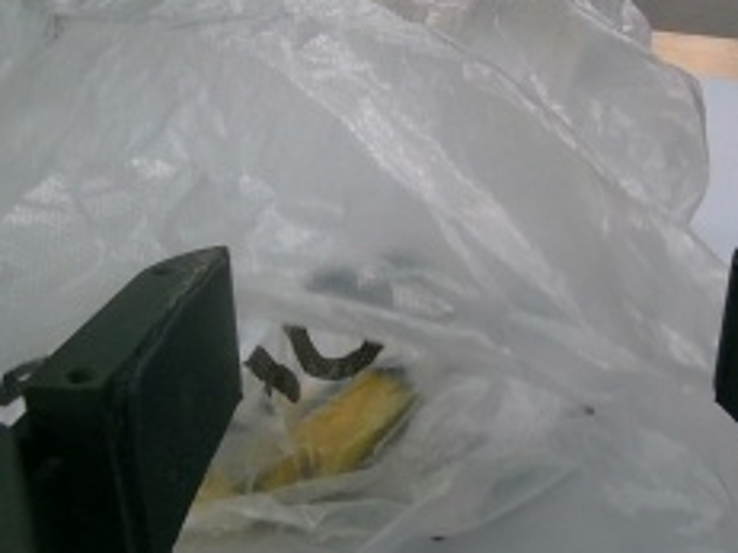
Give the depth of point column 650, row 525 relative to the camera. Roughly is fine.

approx. 18 centimetres

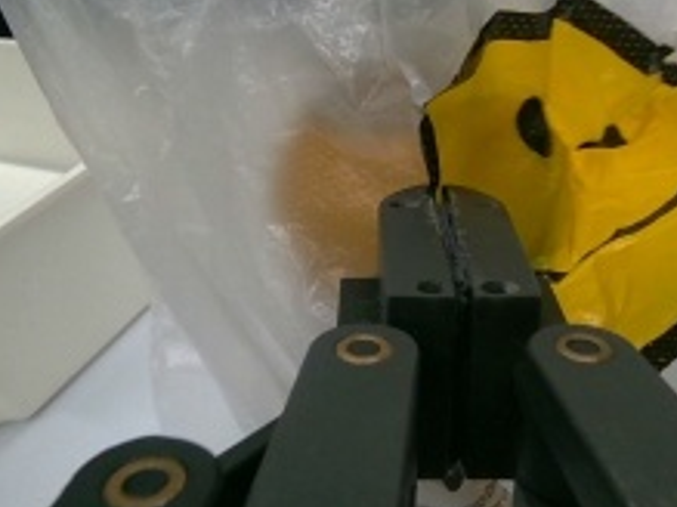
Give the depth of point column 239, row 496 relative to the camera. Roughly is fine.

approx. 7 centimetres

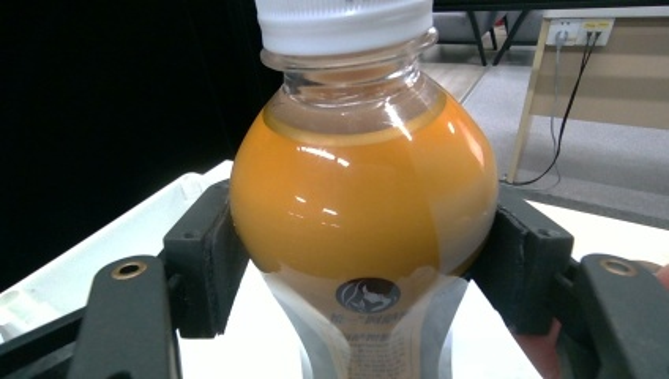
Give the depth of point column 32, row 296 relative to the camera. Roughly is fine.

approx. 27 centimetres

